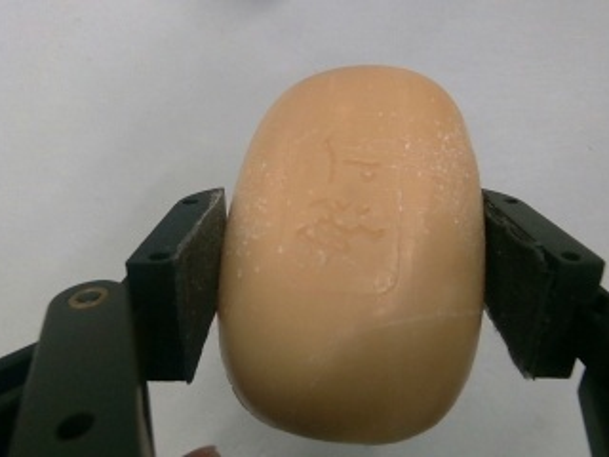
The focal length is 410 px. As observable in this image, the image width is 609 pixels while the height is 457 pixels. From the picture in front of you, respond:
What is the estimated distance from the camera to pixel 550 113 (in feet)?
0.58

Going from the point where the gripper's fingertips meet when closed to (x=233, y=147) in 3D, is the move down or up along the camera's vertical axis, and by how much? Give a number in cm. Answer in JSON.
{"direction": "up", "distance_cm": 3.1}

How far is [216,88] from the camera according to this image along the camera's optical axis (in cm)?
19.0

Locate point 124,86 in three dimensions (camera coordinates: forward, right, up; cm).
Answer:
(19.3, -8.3, 6.5)

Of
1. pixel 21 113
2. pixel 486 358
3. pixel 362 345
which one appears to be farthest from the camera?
pixel 21 113

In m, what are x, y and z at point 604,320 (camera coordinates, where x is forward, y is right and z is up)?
(0.068, 0.051, -0.016)

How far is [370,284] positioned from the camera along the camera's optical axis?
7.2 cm

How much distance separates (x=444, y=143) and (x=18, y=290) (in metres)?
0.18

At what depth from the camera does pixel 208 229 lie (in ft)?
0.29

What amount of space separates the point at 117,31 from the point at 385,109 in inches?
6.62

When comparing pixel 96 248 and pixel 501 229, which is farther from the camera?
pixel 96 248

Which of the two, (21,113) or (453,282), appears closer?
(453,282)

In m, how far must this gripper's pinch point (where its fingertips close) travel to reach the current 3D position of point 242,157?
0.09

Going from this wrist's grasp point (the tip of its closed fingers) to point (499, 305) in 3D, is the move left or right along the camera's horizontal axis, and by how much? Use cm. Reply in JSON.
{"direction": "right", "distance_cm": 3.3}

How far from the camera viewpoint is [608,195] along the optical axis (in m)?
0.17

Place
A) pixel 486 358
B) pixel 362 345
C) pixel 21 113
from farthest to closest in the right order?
pixel 21 113, pixel 486 358, pixel 362 345

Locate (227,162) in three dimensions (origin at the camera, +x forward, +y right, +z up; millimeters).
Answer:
(183, -34, 29)

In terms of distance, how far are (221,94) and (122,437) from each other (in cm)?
16.5

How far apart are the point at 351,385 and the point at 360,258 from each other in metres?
0.02

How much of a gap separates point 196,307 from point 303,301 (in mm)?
23

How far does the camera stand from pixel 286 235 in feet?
0.26

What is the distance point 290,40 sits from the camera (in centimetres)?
19.2

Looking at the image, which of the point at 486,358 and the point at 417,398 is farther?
the point at 486,358

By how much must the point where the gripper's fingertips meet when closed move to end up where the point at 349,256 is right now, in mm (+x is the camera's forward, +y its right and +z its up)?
(-33, -1, -10)

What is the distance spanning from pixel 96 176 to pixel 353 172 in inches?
5.80

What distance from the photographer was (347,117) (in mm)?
87

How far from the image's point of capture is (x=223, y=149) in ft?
0.60
